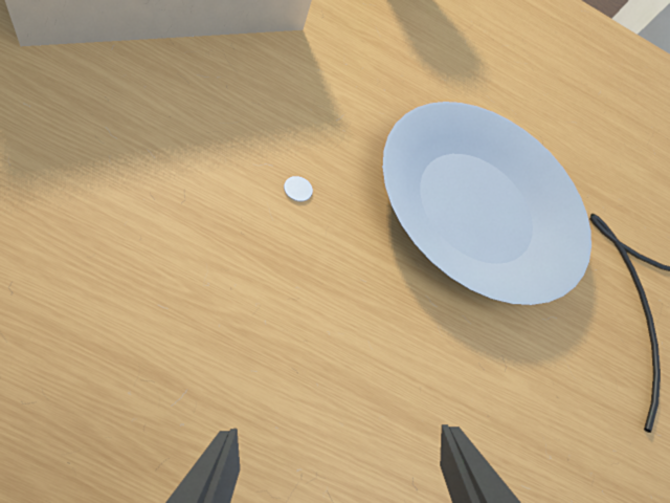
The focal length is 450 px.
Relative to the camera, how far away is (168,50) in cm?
32.6

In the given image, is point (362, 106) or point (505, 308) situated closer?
point (505, 308)

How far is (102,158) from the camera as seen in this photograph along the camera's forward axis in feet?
0.891

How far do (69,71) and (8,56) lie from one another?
35 mm

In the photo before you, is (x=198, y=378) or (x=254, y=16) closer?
(x=198, y=378)

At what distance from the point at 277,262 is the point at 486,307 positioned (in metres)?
0.149

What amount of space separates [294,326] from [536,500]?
0.569 ft

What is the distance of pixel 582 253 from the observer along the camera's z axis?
337 millimetres

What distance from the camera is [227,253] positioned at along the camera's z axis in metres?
0.270

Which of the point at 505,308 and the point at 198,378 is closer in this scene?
the point at 198,378

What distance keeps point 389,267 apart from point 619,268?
8.38 inches

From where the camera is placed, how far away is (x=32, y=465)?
19.6 centimetres

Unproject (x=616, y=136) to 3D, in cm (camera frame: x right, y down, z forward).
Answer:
(29.2, -11.9, 46.4)

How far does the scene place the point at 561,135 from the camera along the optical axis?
1.425 feet

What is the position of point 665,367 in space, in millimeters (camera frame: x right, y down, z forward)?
(251, 88, 340)

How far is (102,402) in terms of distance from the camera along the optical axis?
214 mm

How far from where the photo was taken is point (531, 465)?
26.9 centimetres
